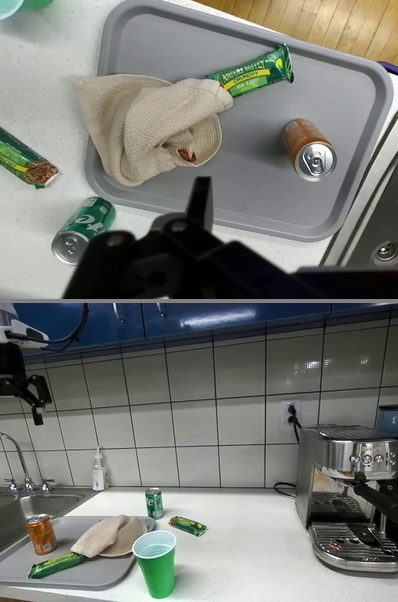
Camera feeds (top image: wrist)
estimated depth of the grey tray at column 288, row 217 ... 59.7 centimeters.
object width the orange can at column 302, row 140 ... 5.2 centimeters.
the orange can at column 302, row 140 depth estimate ... 45.8 centimeters.
